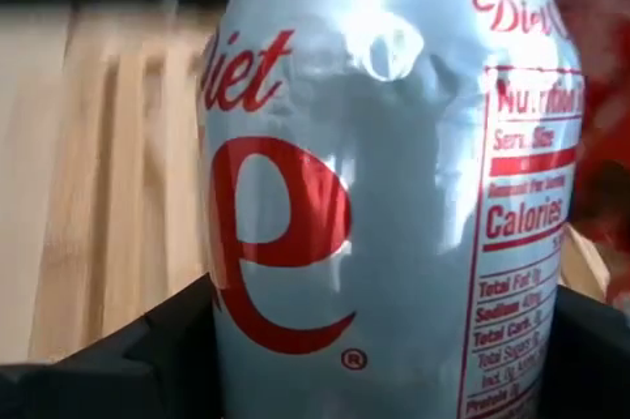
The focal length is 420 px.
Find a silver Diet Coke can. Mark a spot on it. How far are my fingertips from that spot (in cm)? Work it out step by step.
Where the fingertips would meet: at (380, 278), depth ≈ 10.9 cm
Silver Diet Coke can: at (390, 103), depth ≈ 5.9 cm
Ahead = object depth - fingertip depth = 5.9 - 10.9 = -5.0 cm
Right of the fingertips ≈ -0.3 cm
Down from the fingertips ≈ -3.3 cm
Total distance = √(ahead² + right² + down²) = √((-5.0)² + (-0.3)² + (-3.3)²) = 6.0 cm
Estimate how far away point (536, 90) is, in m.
0.062
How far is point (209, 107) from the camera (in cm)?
6.6
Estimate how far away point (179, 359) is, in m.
0.068
